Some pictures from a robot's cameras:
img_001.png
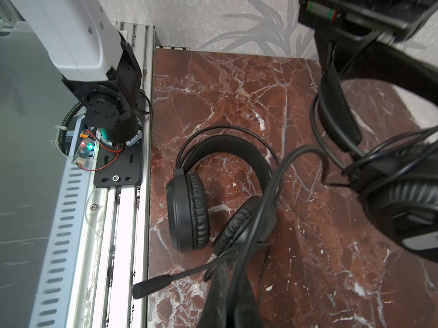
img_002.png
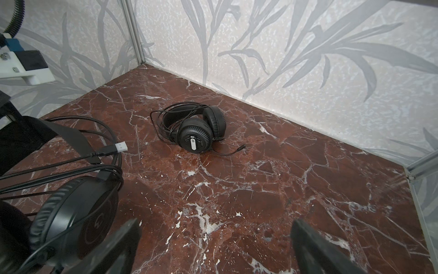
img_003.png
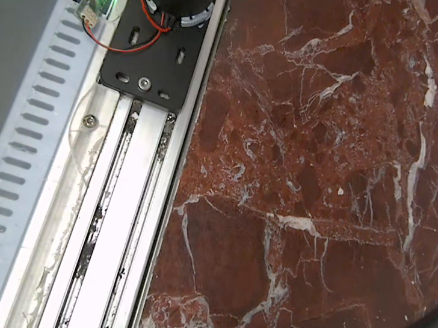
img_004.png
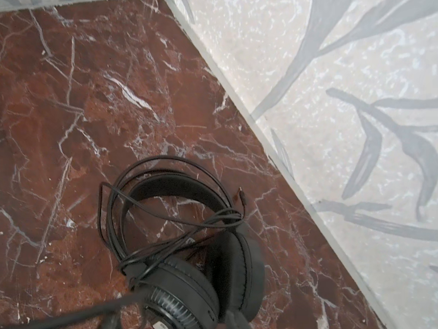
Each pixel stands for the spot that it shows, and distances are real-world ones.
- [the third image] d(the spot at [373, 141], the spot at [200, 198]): 18.4 centimeters
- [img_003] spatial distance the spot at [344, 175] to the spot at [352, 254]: 6.8 centimeters
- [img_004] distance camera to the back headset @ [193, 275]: 24.3 centimeters
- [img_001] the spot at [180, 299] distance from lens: 26.7 centimeters
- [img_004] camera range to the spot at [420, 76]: 35.9 centimeters
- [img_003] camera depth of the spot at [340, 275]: 37.0 centimeters
